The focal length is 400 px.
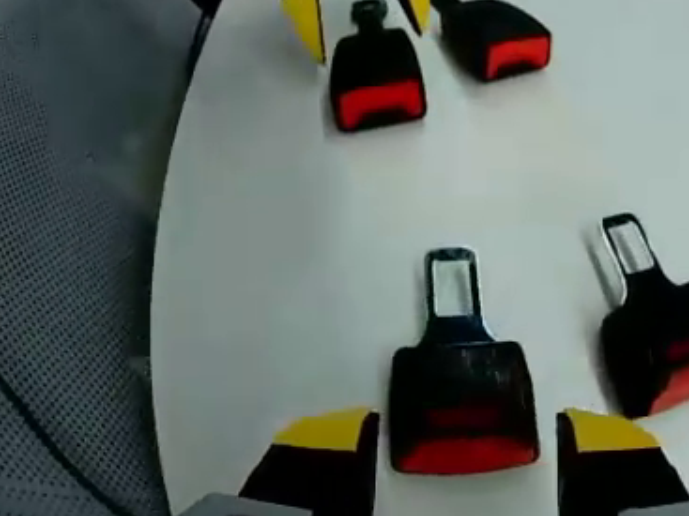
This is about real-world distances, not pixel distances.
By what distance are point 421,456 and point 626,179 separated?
173 millimetres

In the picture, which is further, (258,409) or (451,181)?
(451,181)

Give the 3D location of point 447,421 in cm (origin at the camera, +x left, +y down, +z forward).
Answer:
(-3.1, 5.5, 12.1)

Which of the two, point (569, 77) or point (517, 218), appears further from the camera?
point (569, 77)

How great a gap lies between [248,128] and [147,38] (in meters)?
0.16

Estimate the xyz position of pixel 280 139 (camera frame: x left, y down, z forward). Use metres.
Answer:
(0.041, -0.070, 0.234)

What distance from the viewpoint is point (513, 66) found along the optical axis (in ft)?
0.68

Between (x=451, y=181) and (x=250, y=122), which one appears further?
(x=250, y=122)

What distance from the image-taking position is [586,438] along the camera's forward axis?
3.02 inches

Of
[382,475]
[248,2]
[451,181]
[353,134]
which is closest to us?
[382,475]

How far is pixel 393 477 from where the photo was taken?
143 mm

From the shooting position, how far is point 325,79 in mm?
252

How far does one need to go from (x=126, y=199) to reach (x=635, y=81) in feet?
1.17

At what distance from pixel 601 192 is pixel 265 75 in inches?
9.40

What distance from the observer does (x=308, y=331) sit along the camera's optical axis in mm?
178

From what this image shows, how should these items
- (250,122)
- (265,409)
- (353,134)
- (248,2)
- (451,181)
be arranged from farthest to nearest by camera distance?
(248,2)
(250,122)
(353,134)
(451,181)
(265,409)

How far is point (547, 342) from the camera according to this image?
150mm

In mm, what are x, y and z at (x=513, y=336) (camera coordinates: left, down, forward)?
(-69, 34, 154)

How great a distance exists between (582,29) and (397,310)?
0.26 meters

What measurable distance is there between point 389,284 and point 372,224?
3.3 cm

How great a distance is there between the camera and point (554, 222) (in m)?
0.17

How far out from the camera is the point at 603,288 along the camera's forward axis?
0.498 feet

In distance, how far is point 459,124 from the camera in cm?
21.0
